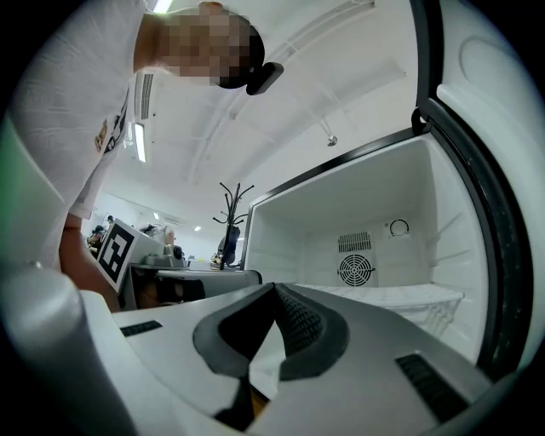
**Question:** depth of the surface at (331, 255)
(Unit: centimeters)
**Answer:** 35.4 centimeters.

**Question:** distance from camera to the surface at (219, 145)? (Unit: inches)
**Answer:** 97.0 inches.

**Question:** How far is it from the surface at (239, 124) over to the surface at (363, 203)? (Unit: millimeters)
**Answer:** 2722 millimeters.

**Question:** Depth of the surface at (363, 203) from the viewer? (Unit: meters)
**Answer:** 0.254 meters.

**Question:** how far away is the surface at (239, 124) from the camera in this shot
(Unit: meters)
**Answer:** 2.107 meters.

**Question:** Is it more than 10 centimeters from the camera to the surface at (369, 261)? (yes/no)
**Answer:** Yes.

